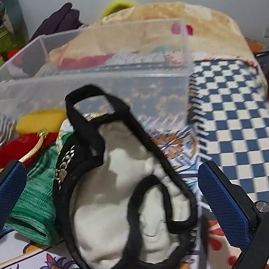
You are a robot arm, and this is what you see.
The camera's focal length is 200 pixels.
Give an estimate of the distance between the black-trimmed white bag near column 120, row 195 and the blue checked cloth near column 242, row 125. 0.151 metres
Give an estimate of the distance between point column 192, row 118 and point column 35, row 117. 0.180 metres
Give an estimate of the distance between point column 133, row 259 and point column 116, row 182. 0.059 metres
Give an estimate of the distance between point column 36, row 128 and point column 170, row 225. 0.168 metres
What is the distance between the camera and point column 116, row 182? 0.149 metres
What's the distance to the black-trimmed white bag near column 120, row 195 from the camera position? 0.147 metres
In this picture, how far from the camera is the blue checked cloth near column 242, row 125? 0.204 metres
